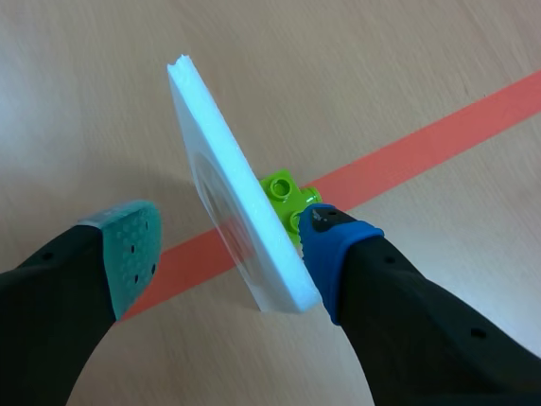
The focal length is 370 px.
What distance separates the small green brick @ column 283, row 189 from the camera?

The small green brick @ column 283, row 189 sits about 17.2 cm away.

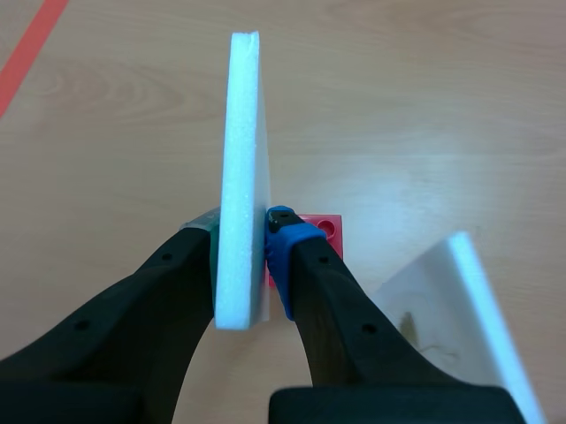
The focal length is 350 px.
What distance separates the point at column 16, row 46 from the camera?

The point at column 16, row 46 sits about 26.1 cm away.

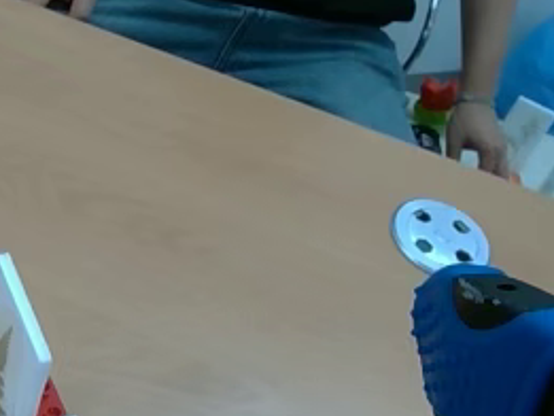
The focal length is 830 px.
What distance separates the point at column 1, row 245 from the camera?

The point at column 1, row 245 sits about 50.1 cm away.

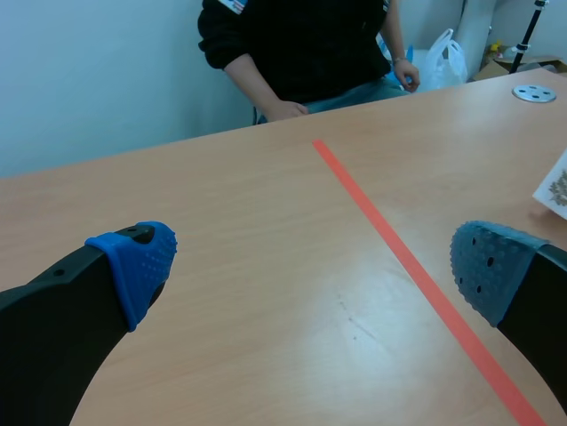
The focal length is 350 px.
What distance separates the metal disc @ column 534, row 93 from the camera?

The metal disc @ column 534, row 93 sits about 71.0 cm away.

